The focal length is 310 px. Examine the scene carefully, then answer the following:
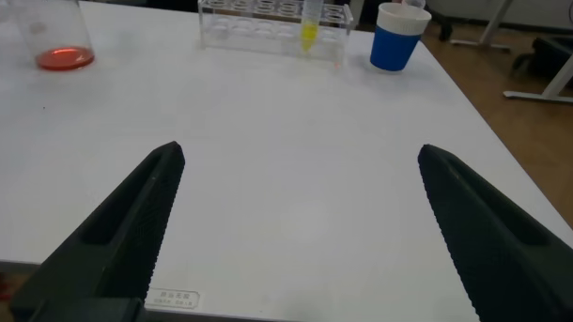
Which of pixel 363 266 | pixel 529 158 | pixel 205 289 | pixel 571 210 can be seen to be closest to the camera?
pixel 205 289

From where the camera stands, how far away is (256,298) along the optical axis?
0.705 feet

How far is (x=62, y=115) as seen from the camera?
340 millimetres

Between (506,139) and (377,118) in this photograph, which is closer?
(377,118)

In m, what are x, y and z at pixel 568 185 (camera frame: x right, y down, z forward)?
(1.362, 0.119, 1.490)

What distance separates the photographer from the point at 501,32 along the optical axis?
3183 millimetres

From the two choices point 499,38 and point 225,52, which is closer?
point 225,52

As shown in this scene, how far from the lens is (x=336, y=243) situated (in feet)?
0.839

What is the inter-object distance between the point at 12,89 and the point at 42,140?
12.5cm

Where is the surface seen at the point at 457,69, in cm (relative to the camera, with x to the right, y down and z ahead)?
(130.7, -69.4, 235.5)

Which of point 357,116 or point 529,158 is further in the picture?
point 529,158

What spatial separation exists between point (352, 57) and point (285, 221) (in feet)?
1.234

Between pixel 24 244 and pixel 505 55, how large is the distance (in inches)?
132.58

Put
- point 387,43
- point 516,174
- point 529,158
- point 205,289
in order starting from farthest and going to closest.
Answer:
point 529,158 > point 387,43 > point 516,174 > point 205,289

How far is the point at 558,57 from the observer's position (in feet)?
7.335

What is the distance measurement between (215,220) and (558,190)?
5.920ft

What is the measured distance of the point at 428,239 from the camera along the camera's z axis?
10.58 inches

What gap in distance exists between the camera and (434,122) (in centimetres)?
41.0

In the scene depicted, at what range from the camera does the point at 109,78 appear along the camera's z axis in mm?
410

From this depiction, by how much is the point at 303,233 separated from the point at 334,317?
0.233 ft

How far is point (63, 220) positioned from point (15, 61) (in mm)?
323

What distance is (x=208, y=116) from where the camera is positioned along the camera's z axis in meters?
0.368

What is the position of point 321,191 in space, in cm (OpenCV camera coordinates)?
(3.4, 2.9, 29.8)
